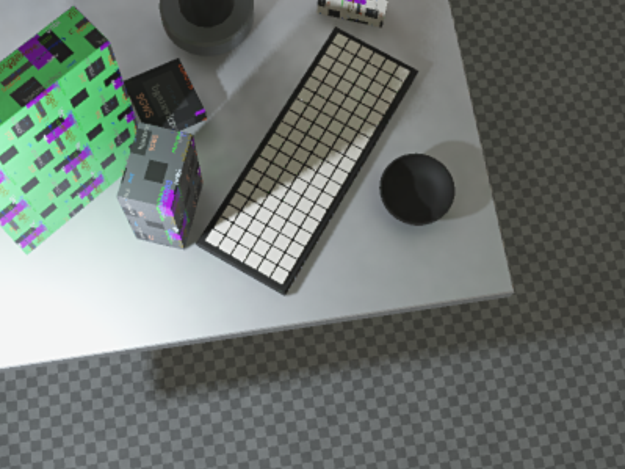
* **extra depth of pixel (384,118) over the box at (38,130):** 0.28 metres
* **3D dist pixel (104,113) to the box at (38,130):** 0.10 metres
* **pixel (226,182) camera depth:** 1.26 metres
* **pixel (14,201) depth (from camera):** 1.08 metres
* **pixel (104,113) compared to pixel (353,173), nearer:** pixel (104,113)
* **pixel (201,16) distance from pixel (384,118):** 0.27 metres
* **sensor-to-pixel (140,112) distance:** 1.25 metres
